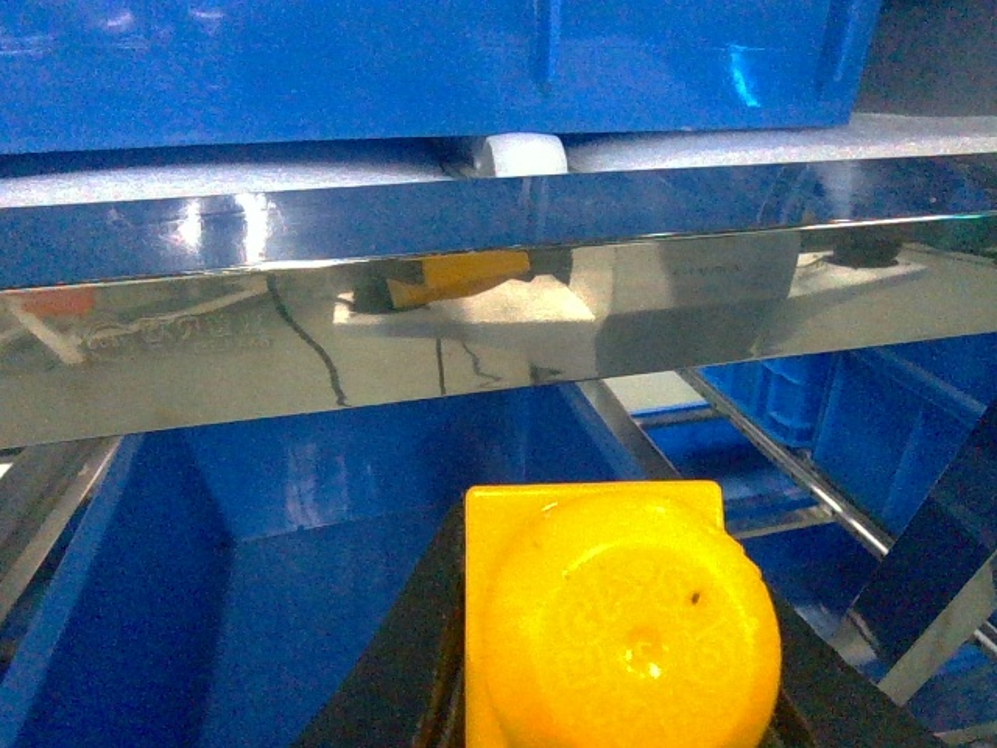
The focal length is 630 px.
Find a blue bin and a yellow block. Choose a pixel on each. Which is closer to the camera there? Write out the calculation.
Blue bin: at (390, 63), depth ≈ 17.4 cm
Yellow block: at (619, 614), depth ≈ 6.2 cm
Comparison: 6.2 < 17.4
Closer: yellow block
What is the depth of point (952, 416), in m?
0.510
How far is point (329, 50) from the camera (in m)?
0.170
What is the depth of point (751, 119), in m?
0.200
